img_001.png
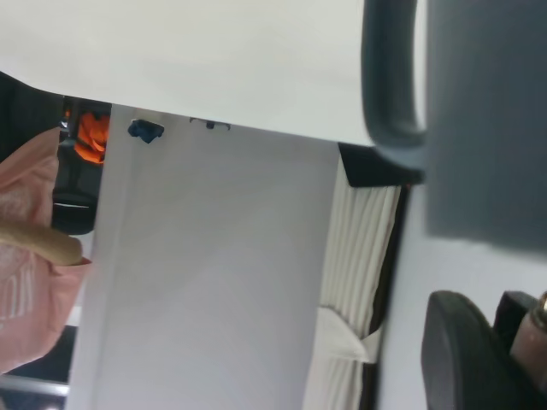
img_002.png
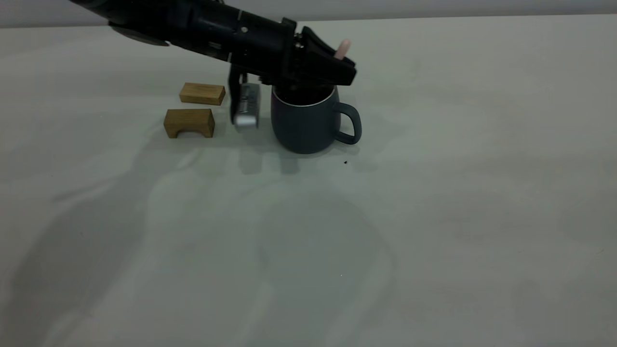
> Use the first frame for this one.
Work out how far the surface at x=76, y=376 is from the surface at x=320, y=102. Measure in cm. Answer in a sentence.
The surface at x=76, y=376 and the surface at x=320, y=102 sit about 132 cm from each other.
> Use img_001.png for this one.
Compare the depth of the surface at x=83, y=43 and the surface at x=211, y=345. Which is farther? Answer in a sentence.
Measured from the camera, the farther of the surface at x=83, y=43 and the surface at x=211, y=345 is the surface at x=211, y=345.
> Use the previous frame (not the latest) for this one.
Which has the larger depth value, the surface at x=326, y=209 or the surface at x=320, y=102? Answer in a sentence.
Between the surface at x=326, y=209 and the surface at x=320, y=102, the greater distance from the camera belongs to the surface at x=326, y=209.
